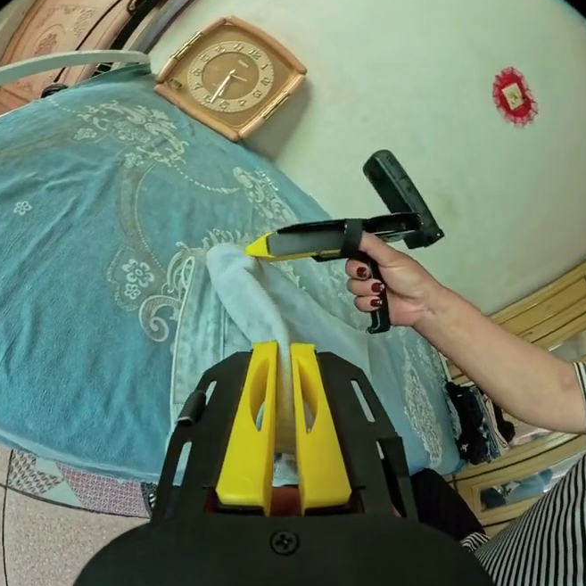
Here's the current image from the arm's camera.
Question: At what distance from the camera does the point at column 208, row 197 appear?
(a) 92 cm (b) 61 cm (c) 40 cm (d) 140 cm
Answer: (b) 61 cm

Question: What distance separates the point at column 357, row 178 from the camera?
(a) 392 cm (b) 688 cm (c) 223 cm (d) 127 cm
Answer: (d) 127 cm

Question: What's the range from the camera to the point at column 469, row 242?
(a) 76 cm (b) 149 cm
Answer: (b) 149 cm

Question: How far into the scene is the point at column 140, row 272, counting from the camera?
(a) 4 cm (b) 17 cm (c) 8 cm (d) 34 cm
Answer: (d) 34 cm

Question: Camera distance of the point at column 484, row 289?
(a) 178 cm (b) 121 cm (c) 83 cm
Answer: (a) 178 cm

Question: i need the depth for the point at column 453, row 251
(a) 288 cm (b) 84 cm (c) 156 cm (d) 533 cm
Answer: (c) 156 cm

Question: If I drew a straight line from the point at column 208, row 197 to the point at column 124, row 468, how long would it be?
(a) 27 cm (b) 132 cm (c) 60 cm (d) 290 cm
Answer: (c) 60 cm

